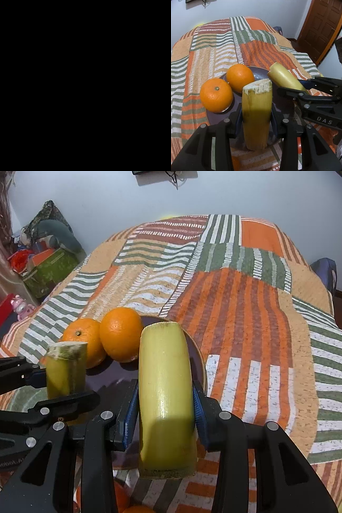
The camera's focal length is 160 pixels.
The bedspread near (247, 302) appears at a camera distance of 224 mm.
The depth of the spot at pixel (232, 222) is 369 mm.
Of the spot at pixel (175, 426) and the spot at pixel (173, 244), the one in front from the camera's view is the spot at pixel (175, 426).
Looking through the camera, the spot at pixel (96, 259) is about 388 mm away.
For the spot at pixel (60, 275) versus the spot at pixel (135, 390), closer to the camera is the spot at pixel (135, 390).
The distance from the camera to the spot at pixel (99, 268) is 367 mm.
